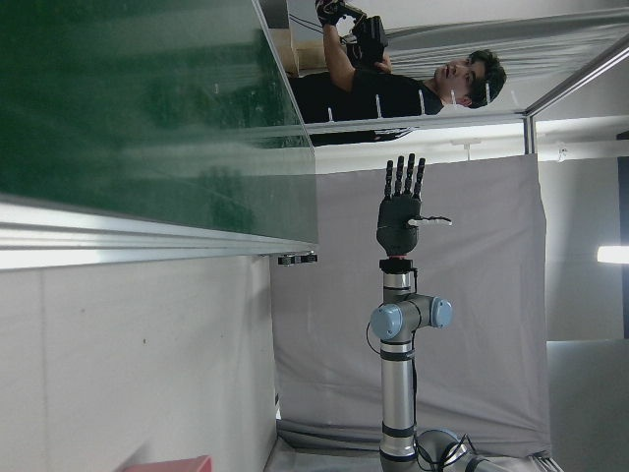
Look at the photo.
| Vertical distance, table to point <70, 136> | 0.204 m |
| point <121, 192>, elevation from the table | 0.204 m |
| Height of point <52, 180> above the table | 0.204 m |
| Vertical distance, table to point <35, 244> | 0.202 m |
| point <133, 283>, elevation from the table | 0.000 m |
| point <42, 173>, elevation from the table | 0.204 m |
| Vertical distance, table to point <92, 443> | 0.000 m |
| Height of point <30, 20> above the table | 0.205 m |
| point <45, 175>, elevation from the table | 0.204 m |
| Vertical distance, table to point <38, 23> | 0.205 m |
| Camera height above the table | 0.297 m |
